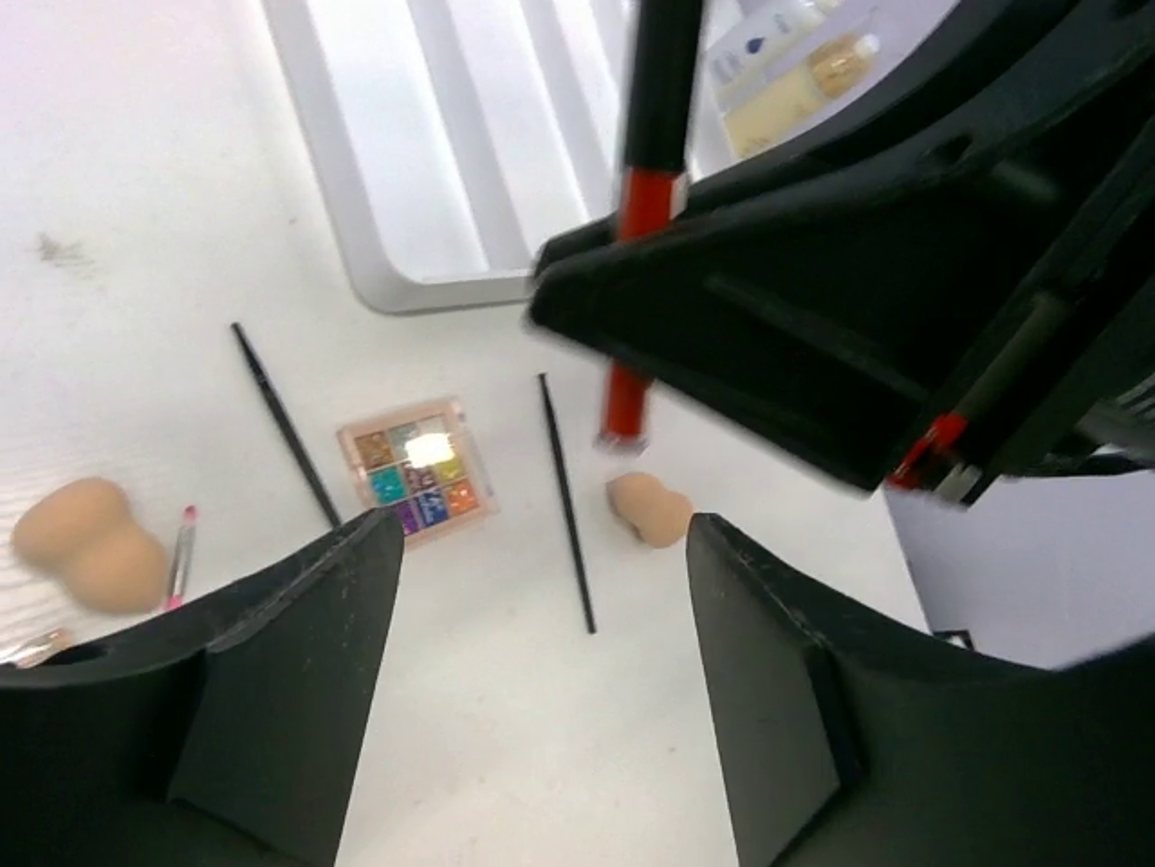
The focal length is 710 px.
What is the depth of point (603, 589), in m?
0.438
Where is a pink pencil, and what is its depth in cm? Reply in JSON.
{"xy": [183, 559], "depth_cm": 29.5}
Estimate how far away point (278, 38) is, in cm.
38.1
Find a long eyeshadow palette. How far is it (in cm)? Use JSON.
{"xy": [410, 456], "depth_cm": 37.4}
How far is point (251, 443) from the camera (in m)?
0.326
